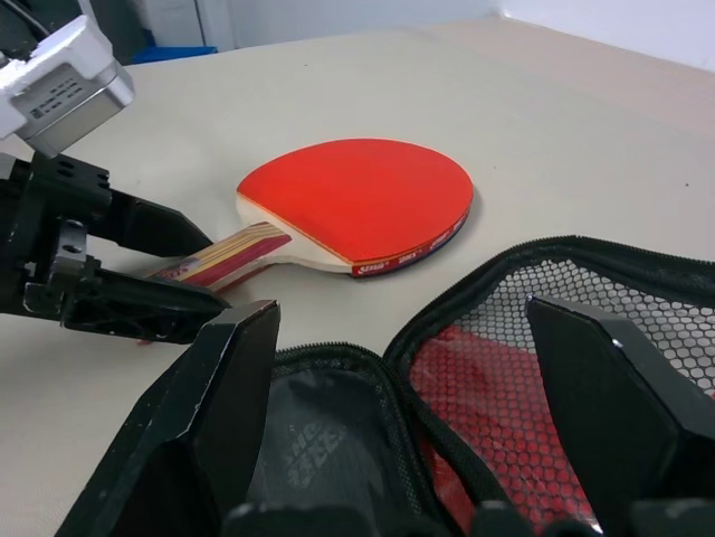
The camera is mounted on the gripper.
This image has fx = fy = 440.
Question: How far off is the spot at [146, 248] from the spot at [79, 189]?
(A) 28 cm
(B) 6 cm
(C) 10 cm
(D) 17 cm
Answer: (B) 6 cm

Question: Pick the farther one: the spot at [146, 248] or the spot at [362, 371].
(A) the spot at [362, 371]
(B) the spot at [146, 248]
Answer: (B) the spot at [146, 248]

Question: Please identify which of the spot at [348, 265] and the spot at [616, 339] is nearest the camera.
(A) the spot at [616, 339]
(B) the spot at [348, 265]
Answer: (A) the spot at [616, 339]

Question: Check which of the spot at [582, 326] and the spot at [79, 189] is farther from the camera.
(A) the spot at [79, 189]
(B) the spot at [582, 326]
Answer: (A) the spot at [79, 189]

Question: From the viewpoint of this shot, is the spot at [289, 490] under 9 cm away?
(A) Yes
(B) No
Answer: (B) No

